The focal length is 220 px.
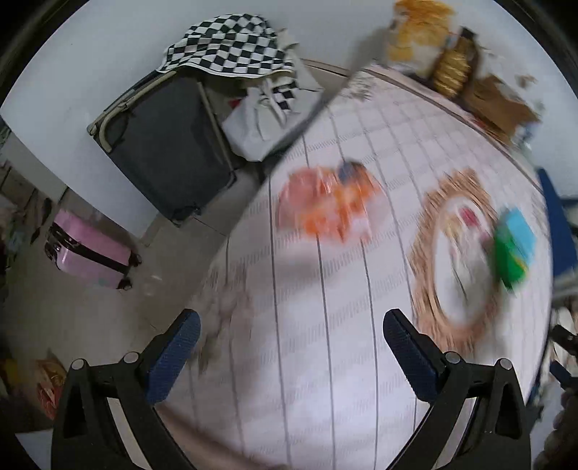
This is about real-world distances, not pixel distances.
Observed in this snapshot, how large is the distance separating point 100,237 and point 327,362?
3.265ft

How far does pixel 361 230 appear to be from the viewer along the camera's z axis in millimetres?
281

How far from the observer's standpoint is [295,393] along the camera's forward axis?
0.704 ft

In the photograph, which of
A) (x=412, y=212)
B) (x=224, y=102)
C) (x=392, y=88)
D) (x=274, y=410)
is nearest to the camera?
(x=274, y=410)

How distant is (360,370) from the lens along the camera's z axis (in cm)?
22.2

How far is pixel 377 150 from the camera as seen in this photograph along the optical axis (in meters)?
0.328

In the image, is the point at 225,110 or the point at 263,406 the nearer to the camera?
the point at 263,406

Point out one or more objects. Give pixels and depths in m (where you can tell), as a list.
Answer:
- dark suitcase (162,145): 0.671 m
- checked tablecloth (325,362): 0.227 m
- checkered cloth (227,47)
- pink suitcase (90,253)

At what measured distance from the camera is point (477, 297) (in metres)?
0.245

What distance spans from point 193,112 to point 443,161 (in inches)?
32.72

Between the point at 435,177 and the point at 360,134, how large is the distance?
0.498 ft

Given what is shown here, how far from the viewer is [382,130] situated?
0.347 m

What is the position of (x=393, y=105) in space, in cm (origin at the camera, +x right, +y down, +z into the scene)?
(22.5, -31.0, 38.0)

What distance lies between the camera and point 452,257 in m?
0.267

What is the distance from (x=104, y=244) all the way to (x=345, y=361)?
1.032 m

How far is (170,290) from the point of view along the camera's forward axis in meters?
0.962

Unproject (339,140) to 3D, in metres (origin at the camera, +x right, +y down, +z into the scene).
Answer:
(0.079, -0.174, 0.333)

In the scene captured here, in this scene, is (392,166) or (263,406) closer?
(263,406)
